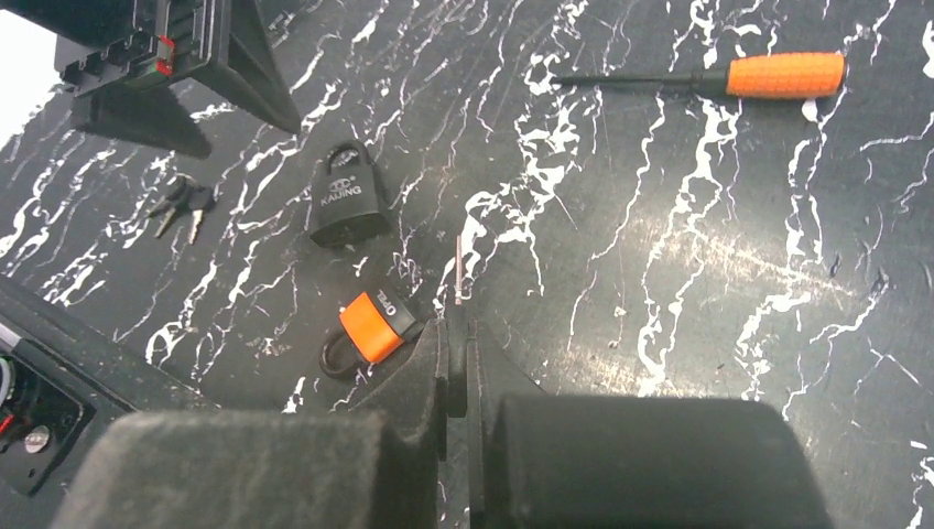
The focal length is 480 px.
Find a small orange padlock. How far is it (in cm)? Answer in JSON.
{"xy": [380, 324], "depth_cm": 30.3}
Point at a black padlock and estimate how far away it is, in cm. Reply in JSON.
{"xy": [348, 209], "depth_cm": 33.6}
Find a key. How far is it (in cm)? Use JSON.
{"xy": [203, 203], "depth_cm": 41.1}
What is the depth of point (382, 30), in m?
0.444
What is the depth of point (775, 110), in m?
0.313
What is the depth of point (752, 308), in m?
0.271
